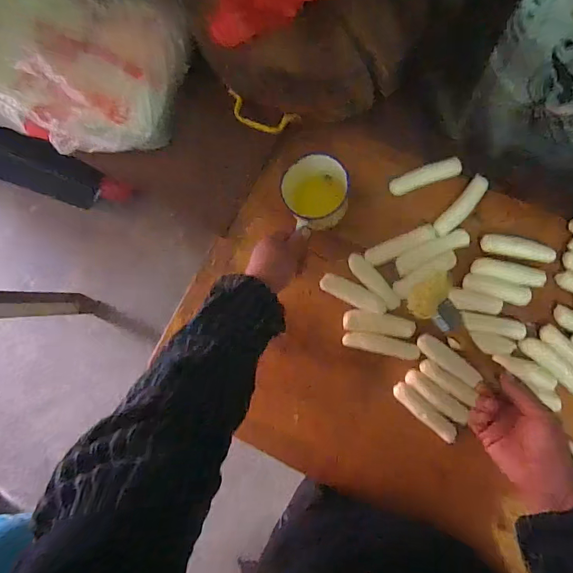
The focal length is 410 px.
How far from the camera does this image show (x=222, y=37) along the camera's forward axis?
1.926ft

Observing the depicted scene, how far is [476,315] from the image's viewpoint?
1.917 ft

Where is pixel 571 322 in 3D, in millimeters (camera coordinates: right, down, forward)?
(421, 54, 558)

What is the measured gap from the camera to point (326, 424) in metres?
0.626

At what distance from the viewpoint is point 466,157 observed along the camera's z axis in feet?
1.960

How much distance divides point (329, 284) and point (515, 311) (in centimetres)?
28.1

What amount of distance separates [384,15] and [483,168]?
26.4 centimetres

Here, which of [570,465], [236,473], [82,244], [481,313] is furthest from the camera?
[82,244]

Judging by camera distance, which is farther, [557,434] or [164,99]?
[164,99]

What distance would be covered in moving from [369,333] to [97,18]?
0.633 m

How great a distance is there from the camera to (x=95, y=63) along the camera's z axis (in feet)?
2.030

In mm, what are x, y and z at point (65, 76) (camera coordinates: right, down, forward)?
(-314, -303, 612)

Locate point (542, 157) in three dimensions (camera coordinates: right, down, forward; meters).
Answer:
(0.373, -0.187, 0.548)

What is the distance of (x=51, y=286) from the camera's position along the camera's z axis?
5.741 ft

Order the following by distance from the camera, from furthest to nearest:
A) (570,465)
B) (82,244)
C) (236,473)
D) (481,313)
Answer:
(82,244) > (236,473) > (481,313) > (570,465)

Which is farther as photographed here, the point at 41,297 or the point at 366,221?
the point at 41,297

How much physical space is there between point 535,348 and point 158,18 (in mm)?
753

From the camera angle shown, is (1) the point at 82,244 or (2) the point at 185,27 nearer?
(2) the point at 185,27

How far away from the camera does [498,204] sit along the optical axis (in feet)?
1.959

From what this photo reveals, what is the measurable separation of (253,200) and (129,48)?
0.947ft

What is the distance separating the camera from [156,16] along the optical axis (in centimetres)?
63.1

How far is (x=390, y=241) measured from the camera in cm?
60.2

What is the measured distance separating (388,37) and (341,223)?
275 mm
